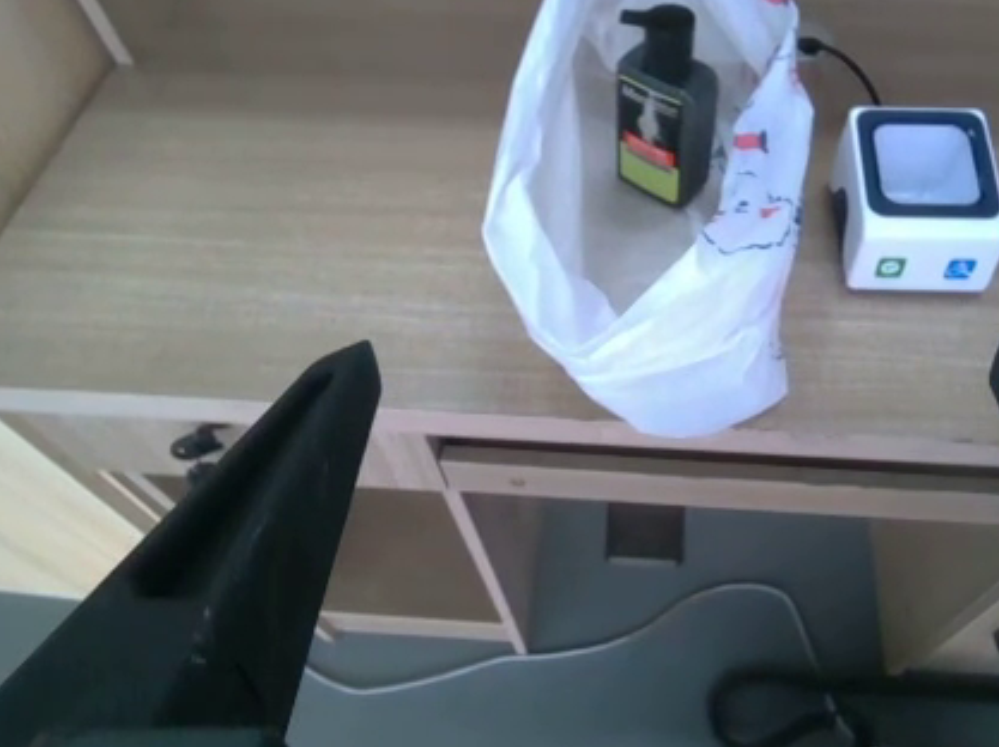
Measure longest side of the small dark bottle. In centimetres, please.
13.1
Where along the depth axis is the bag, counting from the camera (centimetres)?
40.9
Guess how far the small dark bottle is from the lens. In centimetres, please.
49.7
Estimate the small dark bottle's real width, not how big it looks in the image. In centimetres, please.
6.4
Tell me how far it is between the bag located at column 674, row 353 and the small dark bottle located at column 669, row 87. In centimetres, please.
19.4
